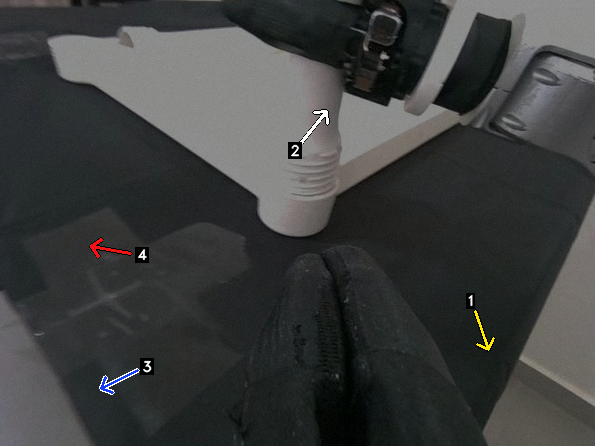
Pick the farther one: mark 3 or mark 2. Mark 2.
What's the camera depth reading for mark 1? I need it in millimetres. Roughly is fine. 244 mm.
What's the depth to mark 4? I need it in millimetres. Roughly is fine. 259 mm.
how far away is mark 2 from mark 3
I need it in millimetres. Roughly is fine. 193 mm.
